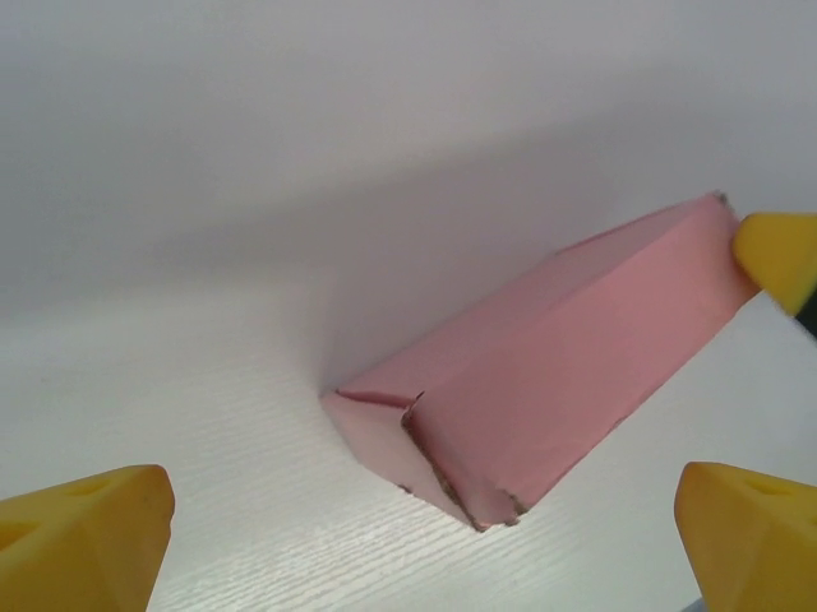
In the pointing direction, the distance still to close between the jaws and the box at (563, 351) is 6.0 cm.
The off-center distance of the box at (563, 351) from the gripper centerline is 4.4 cm to the right.
